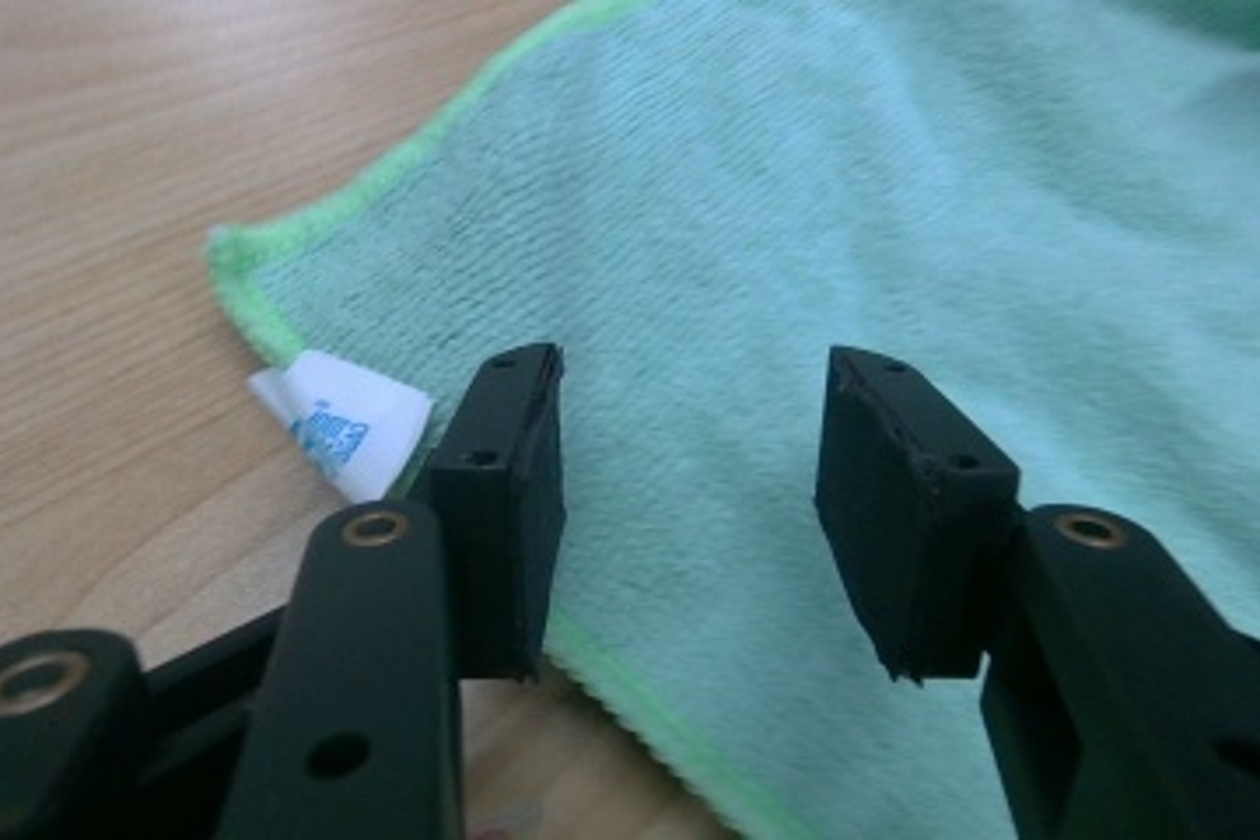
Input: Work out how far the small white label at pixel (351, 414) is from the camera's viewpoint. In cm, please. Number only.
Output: 10.0
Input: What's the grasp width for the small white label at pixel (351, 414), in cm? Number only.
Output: 1.4
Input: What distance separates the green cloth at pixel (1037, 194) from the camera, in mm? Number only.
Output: 160
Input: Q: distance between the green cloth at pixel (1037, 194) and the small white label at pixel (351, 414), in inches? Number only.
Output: 5.7
